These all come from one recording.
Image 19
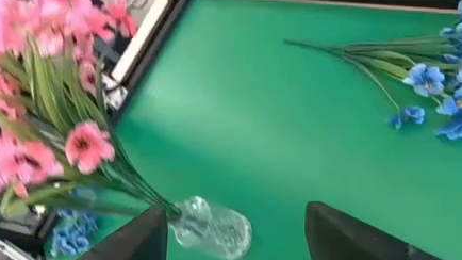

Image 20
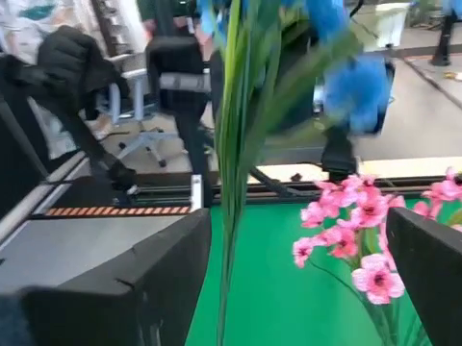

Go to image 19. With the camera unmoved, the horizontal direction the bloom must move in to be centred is right.
